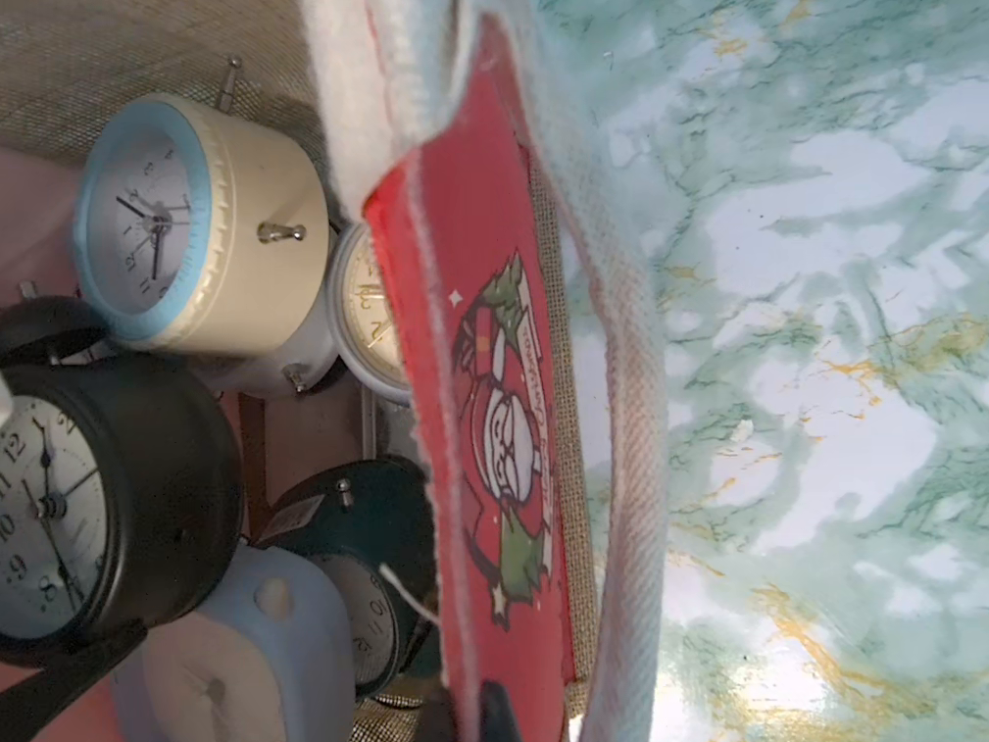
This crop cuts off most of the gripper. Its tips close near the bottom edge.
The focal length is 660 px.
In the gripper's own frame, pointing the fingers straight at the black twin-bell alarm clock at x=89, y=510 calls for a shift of 9.5 cm left and 3.1 cm down.
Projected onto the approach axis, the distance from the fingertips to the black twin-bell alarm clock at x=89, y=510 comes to 8.4 cm.
